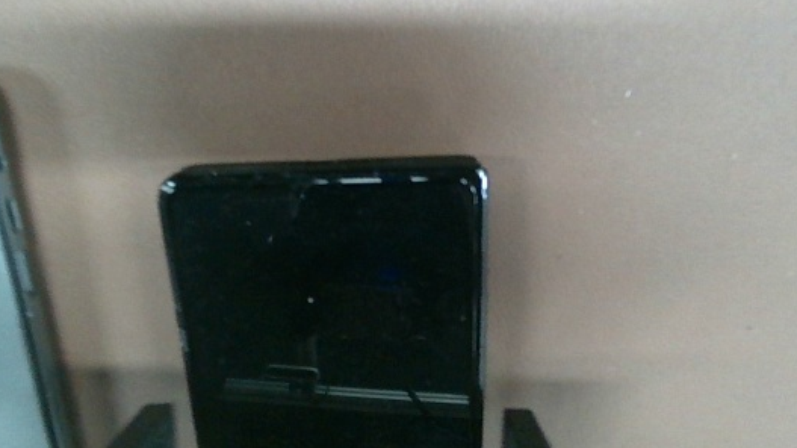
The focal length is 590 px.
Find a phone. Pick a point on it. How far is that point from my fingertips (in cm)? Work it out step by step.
Where the fingertips would meet: pixel (344, 424), depth ≈ 16.4 cm
Phone: pixel (327, 280), depth ≈ 13.2 cm
Forward = object depth − fingertip depth = 13.2 − 16.4 = -3.2 cm
Right of the fingertips ≈ -0.2 cm
Down from the fingertips ≈ -4.4 cm
Straight-line distance = √(forward² + right² + down²) = √((-3.2)² + (-0.2)² + (-4.4)²) = 5.4 cm
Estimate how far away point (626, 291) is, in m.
0.14
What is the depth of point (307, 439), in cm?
14.4
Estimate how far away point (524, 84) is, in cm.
12.8
